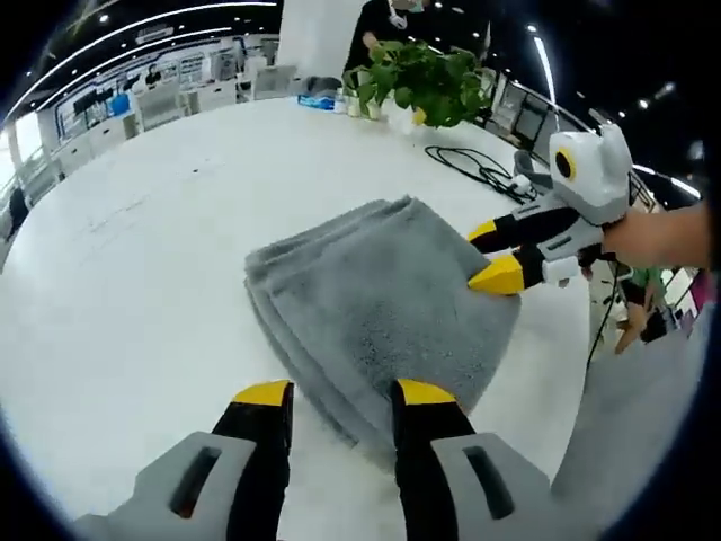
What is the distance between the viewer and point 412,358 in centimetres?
13.3

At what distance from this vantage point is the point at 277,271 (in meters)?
0.177

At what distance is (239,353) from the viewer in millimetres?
143

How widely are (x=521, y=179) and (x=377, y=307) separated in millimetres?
527

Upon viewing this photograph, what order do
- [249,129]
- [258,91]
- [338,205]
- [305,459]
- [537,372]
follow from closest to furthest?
[305,459] < [537,372] < [338,205] < [249,129] < [258,91]

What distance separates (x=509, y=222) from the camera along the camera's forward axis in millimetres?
195

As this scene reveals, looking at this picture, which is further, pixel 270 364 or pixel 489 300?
pixel 489 300

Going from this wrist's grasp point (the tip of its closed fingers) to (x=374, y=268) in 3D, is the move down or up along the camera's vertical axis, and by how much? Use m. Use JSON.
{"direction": "up", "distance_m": 0.055}

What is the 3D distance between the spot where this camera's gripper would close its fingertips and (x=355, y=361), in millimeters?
8

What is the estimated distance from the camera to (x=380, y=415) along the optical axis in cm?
11.6

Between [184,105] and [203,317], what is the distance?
257.7 centimetres

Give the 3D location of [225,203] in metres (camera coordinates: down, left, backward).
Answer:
(-0.084, 0.151, -0.244)

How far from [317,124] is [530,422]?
2.189 ft

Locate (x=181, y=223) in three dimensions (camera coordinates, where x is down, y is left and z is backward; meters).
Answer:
(-0.057, 0.192, -0.212)

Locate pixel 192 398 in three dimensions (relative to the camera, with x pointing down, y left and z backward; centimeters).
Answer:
(8.1, 10.5, -11.3)

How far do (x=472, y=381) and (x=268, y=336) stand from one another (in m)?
0.139

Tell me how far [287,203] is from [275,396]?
0.220 m

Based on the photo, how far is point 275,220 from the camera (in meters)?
0.236

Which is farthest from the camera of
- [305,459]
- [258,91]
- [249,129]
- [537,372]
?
[258,91]

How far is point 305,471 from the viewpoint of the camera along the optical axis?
102mm

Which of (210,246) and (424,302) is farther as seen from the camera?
(210,246)

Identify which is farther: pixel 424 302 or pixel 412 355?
pixel 424 302

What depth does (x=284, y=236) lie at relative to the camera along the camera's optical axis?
0.222 m

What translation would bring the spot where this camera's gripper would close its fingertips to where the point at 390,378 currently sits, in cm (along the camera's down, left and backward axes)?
(0.8, -2.3, -0.2)

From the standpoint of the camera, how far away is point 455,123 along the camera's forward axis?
1.699 ft

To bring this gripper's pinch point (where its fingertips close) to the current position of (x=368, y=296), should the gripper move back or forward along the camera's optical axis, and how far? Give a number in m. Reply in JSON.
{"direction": "forward", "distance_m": 0.033}

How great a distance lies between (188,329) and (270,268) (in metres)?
0.082
